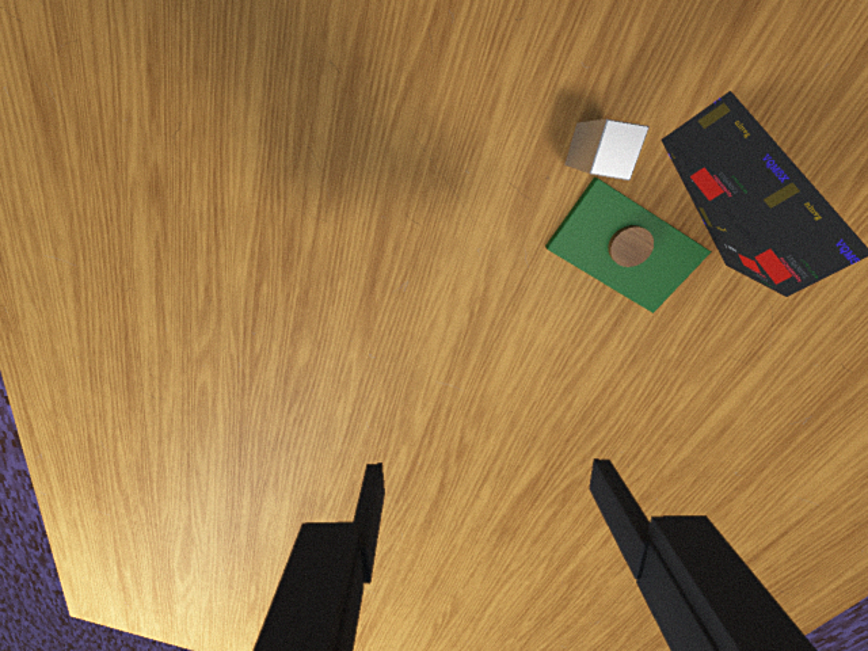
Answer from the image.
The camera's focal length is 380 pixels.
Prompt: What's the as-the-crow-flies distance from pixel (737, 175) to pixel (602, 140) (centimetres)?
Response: 11.6

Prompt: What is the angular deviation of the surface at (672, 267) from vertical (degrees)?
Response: 90

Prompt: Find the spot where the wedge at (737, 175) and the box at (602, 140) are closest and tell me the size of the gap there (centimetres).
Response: 3.7

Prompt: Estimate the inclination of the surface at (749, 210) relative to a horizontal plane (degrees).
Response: 30

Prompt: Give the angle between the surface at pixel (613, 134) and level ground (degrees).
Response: 0

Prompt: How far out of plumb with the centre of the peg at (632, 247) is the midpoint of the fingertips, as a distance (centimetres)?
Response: 11.4

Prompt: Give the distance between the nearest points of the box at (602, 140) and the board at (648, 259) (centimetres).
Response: 0.4

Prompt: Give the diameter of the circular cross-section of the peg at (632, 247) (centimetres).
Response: 3.0

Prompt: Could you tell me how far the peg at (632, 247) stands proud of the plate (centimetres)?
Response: 0.7

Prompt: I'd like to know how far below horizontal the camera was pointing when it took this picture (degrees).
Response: 63

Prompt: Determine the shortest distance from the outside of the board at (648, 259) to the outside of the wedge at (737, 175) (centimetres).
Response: 0.7

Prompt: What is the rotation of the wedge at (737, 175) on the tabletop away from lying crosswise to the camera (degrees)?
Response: 51

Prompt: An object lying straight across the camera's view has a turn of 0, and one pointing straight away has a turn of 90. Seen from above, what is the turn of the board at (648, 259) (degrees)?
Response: 29

